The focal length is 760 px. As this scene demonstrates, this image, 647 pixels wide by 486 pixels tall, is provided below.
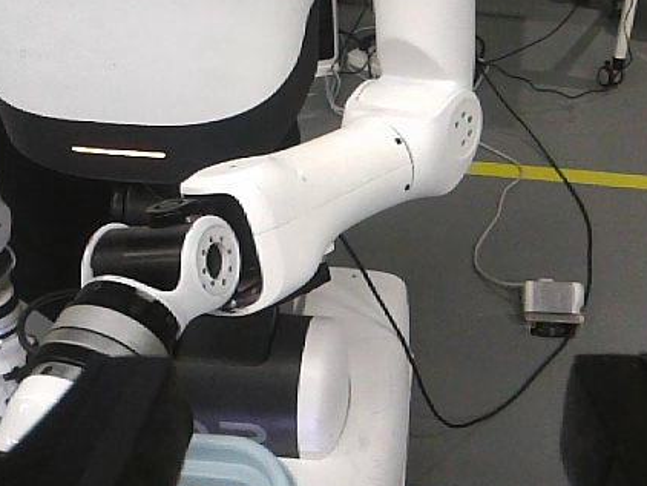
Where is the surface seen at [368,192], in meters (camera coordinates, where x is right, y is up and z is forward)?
(0.032, 0.036, 0.531)

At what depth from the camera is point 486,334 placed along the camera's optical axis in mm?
1512

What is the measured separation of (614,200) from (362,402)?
41.63 inches

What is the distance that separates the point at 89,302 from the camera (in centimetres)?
38.9

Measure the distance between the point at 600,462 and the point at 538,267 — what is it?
1605 millimetres

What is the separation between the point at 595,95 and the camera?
2158mm

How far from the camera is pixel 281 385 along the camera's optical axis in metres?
0.93

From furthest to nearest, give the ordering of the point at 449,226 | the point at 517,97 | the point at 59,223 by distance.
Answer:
the point at 517,97, the point at 449,226, the point at 59,223

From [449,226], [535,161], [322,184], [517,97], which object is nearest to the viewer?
[322,184]

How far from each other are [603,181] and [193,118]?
1.50m

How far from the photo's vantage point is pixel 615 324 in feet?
4.97

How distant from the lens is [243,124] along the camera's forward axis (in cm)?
60.3

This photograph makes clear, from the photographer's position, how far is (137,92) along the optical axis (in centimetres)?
57.6

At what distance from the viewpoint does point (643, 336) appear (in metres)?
1.49

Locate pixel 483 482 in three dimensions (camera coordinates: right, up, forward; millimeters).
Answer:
(270, -401, 1280)

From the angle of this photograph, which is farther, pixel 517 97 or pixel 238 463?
pixel 517 97

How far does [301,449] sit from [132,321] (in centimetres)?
63.2

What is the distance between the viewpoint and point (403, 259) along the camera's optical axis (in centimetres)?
169.0

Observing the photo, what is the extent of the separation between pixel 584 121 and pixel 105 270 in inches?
74.43

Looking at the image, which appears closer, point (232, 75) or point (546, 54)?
point (232, 75)

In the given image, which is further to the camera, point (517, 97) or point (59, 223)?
point (517, 97)

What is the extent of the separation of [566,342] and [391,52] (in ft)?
3.46

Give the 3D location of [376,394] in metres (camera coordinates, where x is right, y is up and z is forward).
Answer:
(0.073, -0.208, 1.044)
